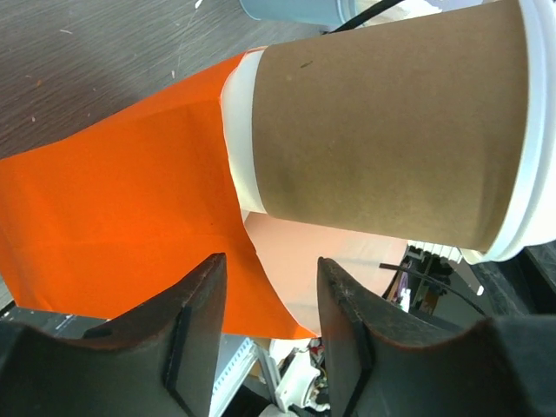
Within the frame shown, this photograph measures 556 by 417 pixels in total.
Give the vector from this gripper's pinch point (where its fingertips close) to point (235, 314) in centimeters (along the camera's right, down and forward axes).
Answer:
(-1.7, 3.1, 2.7)

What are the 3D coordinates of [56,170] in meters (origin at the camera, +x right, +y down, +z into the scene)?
(-0.112, -0.019, 0.189)

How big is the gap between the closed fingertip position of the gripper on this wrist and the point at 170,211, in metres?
0.05

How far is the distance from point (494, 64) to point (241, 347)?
761 millimetres

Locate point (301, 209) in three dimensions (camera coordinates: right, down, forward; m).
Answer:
(0.008, 0.000, 0.130)

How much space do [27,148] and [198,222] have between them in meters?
0.23

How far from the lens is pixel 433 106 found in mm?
99

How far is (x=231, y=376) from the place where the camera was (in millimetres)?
774

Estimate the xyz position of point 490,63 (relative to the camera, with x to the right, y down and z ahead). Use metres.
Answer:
(0.053, -0.036, 0.094)

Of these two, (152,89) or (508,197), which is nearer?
(508,197)

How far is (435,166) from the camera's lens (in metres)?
0.10

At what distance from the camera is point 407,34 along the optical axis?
109mm

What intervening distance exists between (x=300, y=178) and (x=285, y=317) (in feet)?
0.23

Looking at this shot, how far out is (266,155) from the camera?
0.403ft

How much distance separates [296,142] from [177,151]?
0.05 m

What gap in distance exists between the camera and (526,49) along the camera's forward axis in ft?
0.30

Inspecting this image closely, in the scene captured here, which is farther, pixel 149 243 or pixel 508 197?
pixel 149 243

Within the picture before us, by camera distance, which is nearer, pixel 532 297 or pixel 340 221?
pixel 340 221

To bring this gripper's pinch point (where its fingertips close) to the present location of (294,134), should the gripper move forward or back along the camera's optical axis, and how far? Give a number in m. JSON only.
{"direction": "back", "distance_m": 0.034}

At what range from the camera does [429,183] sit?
4.09 inches

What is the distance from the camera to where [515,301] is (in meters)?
0.17

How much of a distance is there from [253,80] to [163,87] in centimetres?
32.4

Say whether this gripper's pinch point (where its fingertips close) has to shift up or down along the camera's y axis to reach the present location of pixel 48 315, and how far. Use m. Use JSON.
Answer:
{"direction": "down", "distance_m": 0.087}

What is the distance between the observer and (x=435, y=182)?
10.3 centimetres

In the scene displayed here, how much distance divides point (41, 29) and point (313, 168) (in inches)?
11.41

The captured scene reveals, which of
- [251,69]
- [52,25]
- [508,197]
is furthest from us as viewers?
[52,25]

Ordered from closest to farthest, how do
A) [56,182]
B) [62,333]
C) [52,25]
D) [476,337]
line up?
[476,337] < [56,182] < [52,25] < [62,333]
